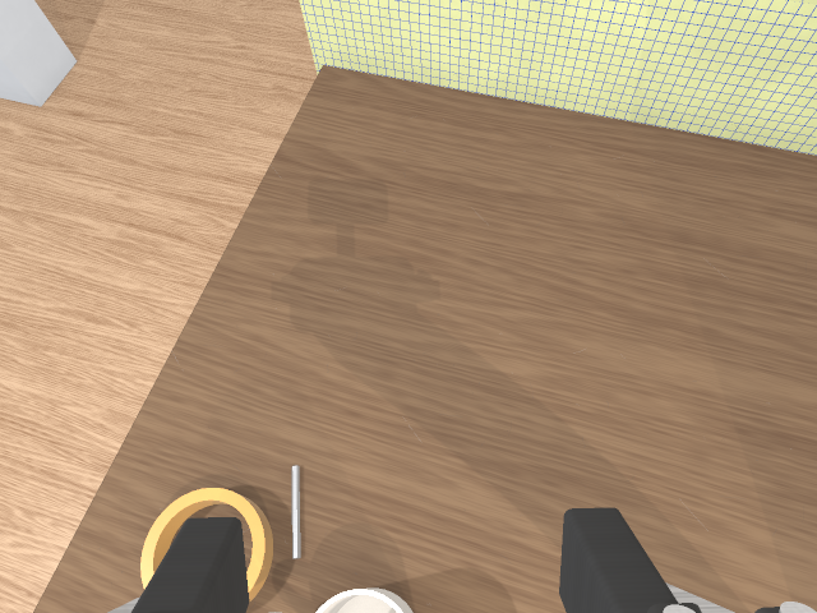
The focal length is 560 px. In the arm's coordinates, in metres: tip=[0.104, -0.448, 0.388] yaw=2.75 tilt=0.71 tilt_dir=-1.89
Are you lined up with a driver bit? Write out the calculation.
Driver bit: at (295, 511)
Spot straight below the gripper: (433, 576)
Offset right in the image ≈ -0.109 m
Offset up in the image ≈ 0.050 m
Image right, in the arm's axes = (cos(yaw), sin(yaw)) = (cos(2.75), sin(2.75)) = (-0.924, 0.382)
Image up, in the arm's axes = (-sin(yaw), cos(yaw)) = (-0.382, -0.924)
Move = offset right · image right + offset up · image up = -0.109 · (-0.924, 0.382) + 0.050 · (-0.382, -0.924) = (0.082, -0.088) m
Goal = tip + move = (0.104, -0.448) + (0.082, -0.088) = (0.186, -0.536) m
Length of the move = √(0.082² + (-0.088)²) = 0.120 m
Lined up (within 0.02 m)? 0.120 ≥ 0.02, so no
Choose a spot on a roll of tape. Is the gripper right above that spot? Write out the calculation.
Roll of tape: at (195, 503)
Spot straight below the gripper: (433, 576)
Offset right in the image ≈ -0.186 m
Offset up in the image ≈ 0.056 m
Image right, in the arm's axes = (cos(yaw), sin(yaw)) = (cos(2.75), sin(2.75)) = (-0.924, 0.382)
Image up, in the arm's axes = (-sin(yaw), cos(yaw)) = (-0.382, -0.924)
Move = offset right · image right + offset up · image up = -0.186 · (-0.924, 0.382) + 0.056 · (-0.382, -0.924) = (0.150, -0.123) m
Goal = tip + move = (0.104, -0.448) + (0.150, -0.123) = (0.254, -0.571) m
Length of the move = √(0.150² + (-0.123)²) = 0.194 m
Lined up (within 0.02 m)? 0.194 ≥ 0.02, so no
